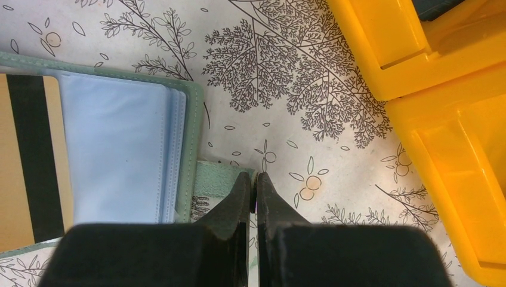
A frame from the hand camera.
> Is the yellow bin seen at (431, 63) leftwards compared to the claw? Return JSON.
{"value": false}
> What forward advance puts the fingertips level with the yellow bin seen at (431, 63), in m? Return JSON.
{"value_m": 0.010}
